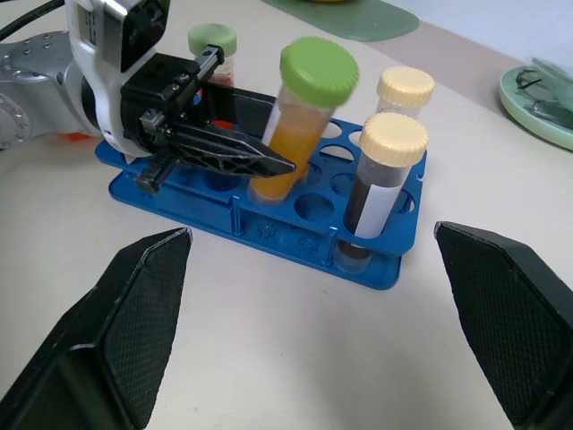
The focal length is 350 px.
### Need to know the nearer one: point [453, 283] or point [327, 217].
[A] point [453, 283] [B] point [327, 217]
A

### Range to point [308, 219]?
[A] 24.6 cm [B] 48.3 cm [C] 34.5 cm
A

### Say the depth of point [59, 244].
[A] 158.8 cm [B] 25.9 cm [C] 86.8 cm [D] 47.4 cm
B

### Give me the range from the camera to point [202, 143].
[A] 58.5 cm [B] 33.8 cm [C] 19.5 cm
C

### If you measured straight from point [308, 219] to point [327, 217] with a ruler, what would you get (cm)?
1.3 cm

